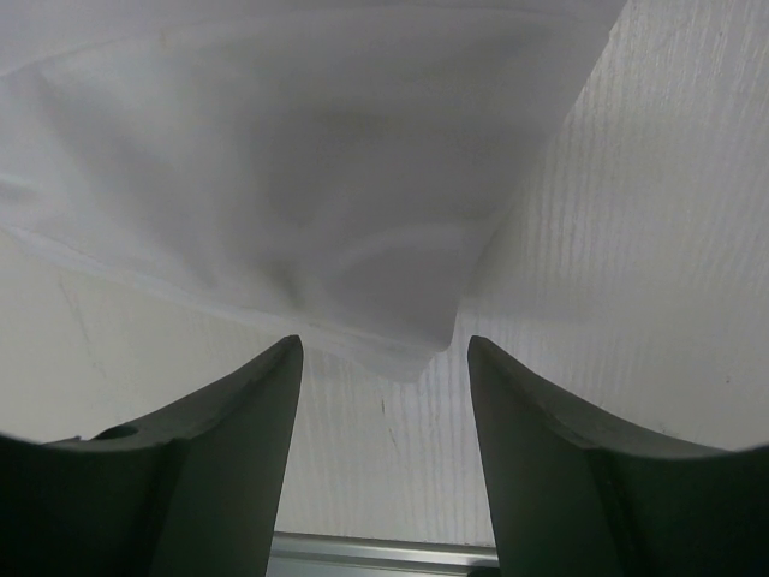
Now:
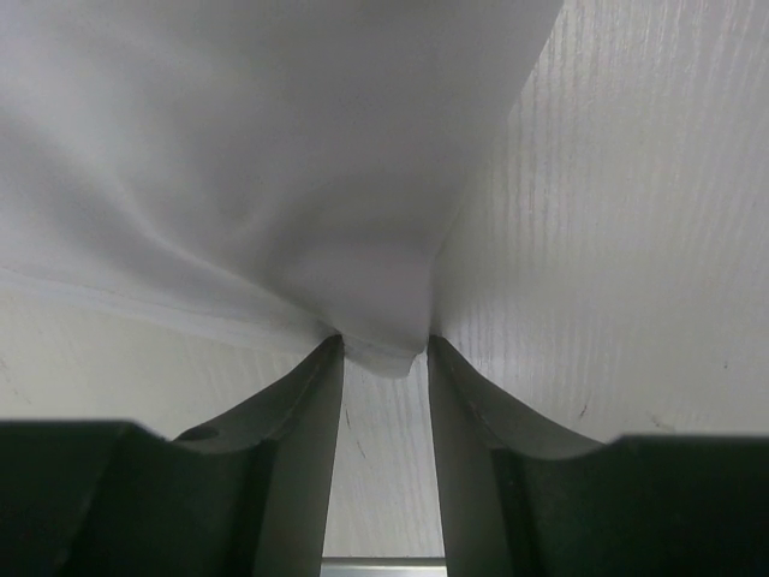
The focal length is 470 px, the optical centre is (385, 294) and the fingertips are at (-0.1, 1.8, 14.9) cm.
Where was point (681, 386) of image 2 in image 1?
[687, 396]
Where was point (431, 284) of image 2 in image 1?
[467, 291]
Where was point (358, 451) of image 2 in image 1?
[389, 437]
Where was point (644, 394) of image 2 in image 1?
[652, 401]
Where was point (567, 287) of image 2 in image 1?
[587, 301]
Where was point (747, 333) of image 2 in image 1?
[748, 352]
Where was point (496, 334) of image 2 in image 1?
[522, 340]
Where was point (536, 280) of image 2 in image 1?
[560, 294]
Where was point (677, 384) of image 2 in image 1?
[682, 393]
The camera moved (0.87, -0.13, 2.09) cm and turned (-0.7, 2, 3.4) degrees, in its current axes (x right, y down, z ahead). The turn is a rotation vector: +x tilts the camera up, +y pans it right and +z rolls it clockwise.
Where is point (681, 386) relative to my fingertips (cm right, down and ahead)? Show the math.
Same point in image 1: (687, 396)
Lens distortion: small
Without the rotation = (687, 396) rotated by (0.7, -2, -3.4) degrees = (669, 371)
Shift in y = 371 − 386 = -15 px
Pixels from centre = 371 − 294 = 77 px
Depth = (focal length × move down − pixels from centre × move ahead) / shift = (470 × (-0.13) − 77 × 2.09) / (-15) = (-61.1 − 160.93) / (-15) = -222.03 / (-15) = 14.8 cm
Right of the camera = (x − centre x) × depth / focal length = (681 − 385) × 14.8 / 470 = 9.3 cm
Down from the camera = (y − centre y) × depth / focal length = (386 − 294) × 14.8 / 470 = 2.9 cm
Offset = (right, down, depth) − fingertips = (9.3, 2.9, 14.8) − (-0.1, 1.8, 14.9) = (9.4, 1.1, -0.1) cm
If I closed now, would that point be between the fingertips? no
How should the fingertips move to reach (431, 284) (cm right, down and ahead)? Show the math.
Same point in image 1: (467, 291)
Lens distortion: small
Without the rotation = (467, 291) rotated by (0.7, -2, -3.4) degrees = (450, 281)
Shift in x = 450 − 431 = 19 px
Pixels from centre = 450 − 385 = 65 px
Depth = (focal length × move right − pixels from centre × move ahead) / shift = (470 × 0.87 − 65 × 2.09) / 19 = (408.9 − 135.85) / 19 = 273.05 / 19 = 14.4 cm
Right of the camera = (x − centre x) × depth / focal length = (431 − 385) × 14.4 / 470 = 1.4 cm
Down from the camera = (y − centre y) × depth / focal length = (284 − 294) × 14.4 / 470 = -0.3 cm
Offset = (right, down, depth) − fingertips = (1.4, -0.3, 14.4) − (-0.1, 1.8, 14.9) = (1.5, -2.1, -0.5) cm
If I closed now, would that point be between the fingertips? maybe
